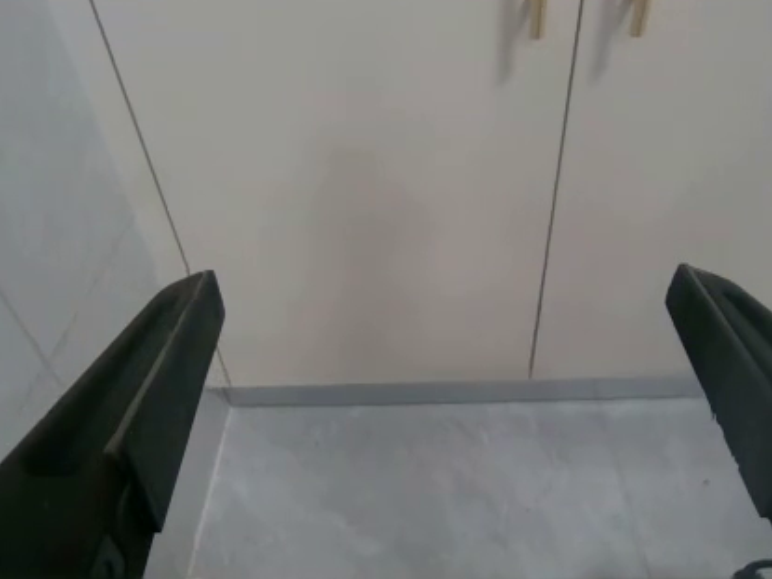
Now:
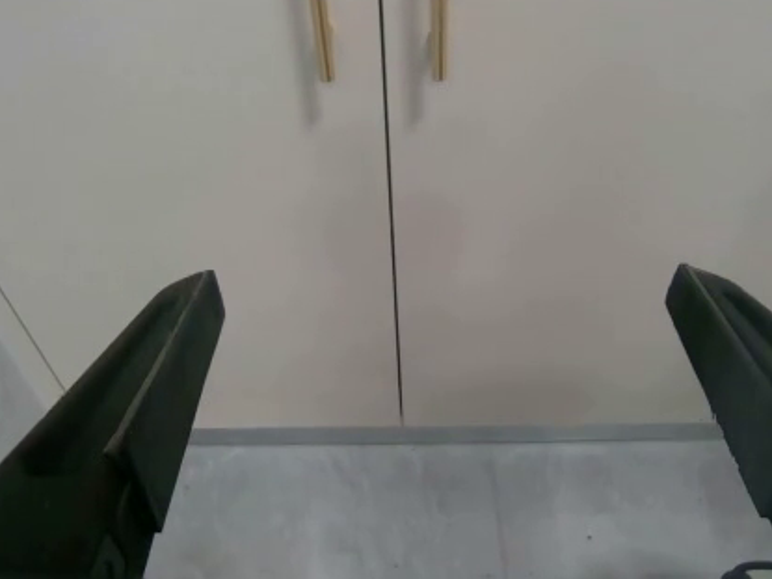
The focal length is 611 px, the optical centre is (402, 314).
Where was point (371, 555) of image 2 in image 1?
[502, 501]
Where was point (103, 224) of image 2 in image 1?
[293, 177]
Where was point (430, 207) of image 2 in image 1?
[597, 159]
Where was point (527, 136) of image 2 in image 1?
[698, 90]
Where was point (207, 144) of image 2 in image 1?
[406, 98]
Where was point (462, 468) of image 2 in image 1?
[575, 423]
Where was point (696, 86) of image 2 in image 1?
out of view
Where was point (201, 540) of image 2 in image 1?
[339, 490]
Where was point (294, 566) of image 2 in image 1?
[431, 512]
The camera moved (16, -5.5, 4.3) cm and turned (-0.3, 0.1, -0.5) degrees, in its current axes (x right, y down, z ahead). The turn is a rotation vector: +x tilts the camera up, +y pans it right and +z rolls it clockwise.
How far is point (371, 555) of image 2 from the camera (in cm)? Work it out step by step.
Same point in image 1: (502, 501)
Lens distortion: small
With the camera's turn undone = (502, 501) rotated by (0.3, -0.1, 0.5) degrees = (499, 498)
Parallax in x = 499 - 371 = 128 px
Pixels from centre = 499 - 402 = 97 px
Depth = (focal length * move right - pixels from centre * move ahead) / parallax = (611 * 16 - 97 * 4.3) / 128 = (9776 - 417.1) / 128 = 9358.9 / 128 = 73.1 cm
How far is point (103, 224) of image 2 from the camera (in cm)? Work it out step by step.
Same point in image 1: (293, 177)
Lens distortion: small
With the camera's turn undone = (293, 177) rotated by (0.3, -0.1, 0.5) degrees = (293, 173)
Parallax in x = 293 - 103 = 190 px
Pixels from centre = 293 - 402 = -109 px
Depth = (focal length * move right - pixels from centre * move ahead) / parallax = (611 * 16 - (-109) * 4.3) / 190 = (9776 - (-468.7)) / 190 = 10244.7 / 190 = 53.9 cm
